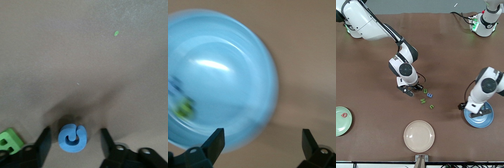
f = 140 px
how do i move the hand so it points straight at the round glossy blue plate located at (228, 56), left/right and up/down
Left by 0.056 meters, then up by 0.103 meters

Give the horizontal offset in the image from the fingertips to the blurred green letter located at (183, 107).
Left by 0.126 meters

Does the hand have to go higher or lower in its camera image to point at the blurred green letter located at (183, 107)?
Up

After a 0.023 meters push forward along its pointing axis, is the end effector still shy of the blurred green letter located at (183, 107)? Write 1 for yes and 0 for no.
1

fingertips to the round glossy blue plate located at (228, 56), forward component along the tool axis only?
Approximately 0.054 meters

